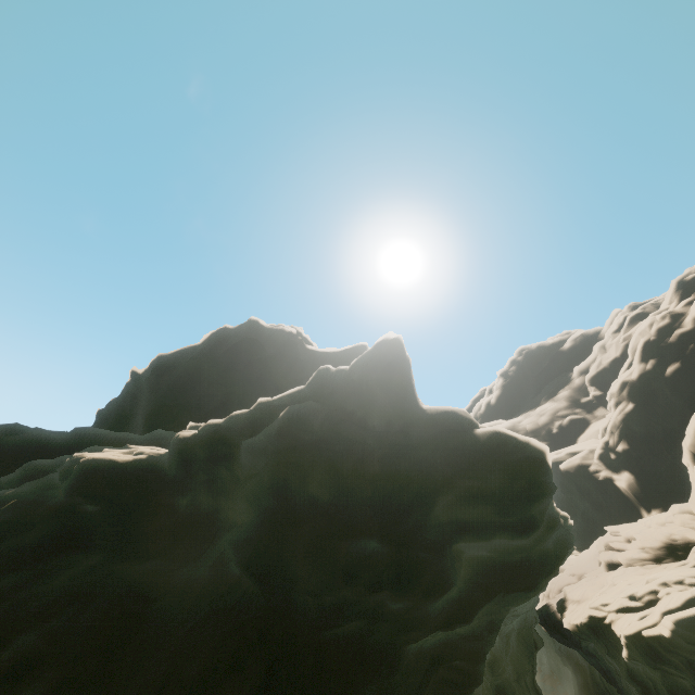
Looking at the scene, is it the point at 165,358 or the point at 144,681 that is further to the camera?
the point at 165,358

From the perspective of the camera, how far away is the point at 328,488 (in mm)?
9750

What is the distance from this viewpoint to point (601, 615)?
60.8ft

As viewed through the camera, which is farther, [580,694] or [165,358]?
[165,358]

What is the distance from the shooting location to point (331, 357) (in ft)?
158

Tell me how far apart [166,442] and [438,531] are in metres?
24.9

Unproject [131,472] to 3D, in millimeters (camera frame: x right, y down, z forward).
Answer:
(-8675, 5047, 13984)

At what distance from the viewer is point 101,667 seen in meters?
9.09

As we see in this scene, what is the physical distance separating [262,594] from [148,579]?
4.91 m

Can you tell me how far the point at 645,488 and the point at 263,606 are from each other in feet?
155

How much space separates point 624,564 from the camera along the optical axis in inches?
916

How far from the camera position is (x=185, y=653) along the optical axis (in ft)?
29.3

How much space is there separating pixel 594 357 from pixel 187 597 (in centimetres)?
8155

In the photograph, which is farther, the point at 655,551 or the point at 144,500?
the point at 655,551

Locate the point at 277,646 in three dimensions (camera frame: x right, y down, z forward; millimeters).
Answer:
(-1718, 7338, 8523)

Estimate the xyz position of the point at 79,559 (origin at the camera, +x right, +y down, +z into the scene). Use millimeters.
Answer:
(-9250, 7336, 12008)

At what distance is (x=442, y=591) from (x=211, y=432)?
9.61 metres

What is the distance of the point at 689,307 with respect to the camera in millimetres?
41906

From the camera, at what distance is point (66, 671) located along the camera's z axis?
8.84 m

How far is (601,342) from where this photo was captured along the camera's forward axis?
228 ft

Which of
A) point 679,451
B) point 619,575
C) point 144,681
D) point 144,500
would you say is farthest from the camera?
point 679,451

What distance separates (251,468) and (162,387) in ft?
124

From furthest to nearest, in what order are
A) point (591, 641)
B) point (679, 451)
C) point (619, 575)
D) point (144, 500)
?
point (679, 451) → point (619, 575) → point (591, 641) → point (144, 500)
